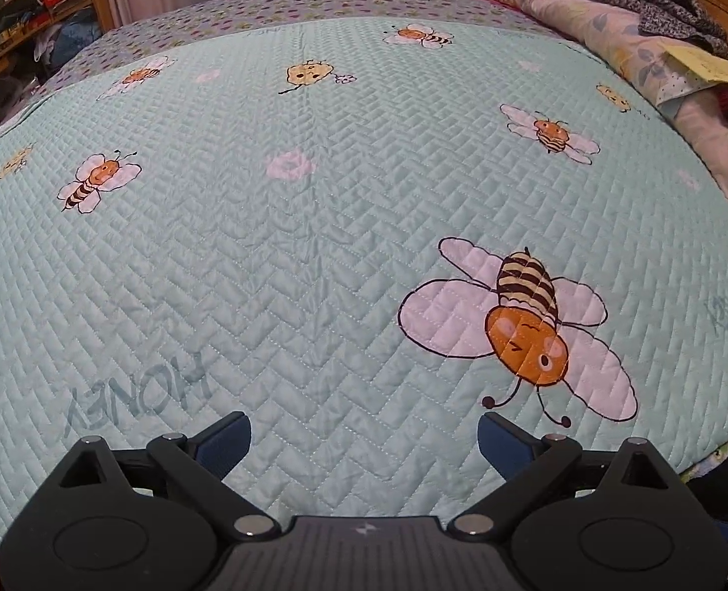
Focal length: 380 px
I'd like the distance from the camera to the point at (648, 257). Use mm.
299mm

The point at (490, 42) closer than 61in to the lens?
Yes

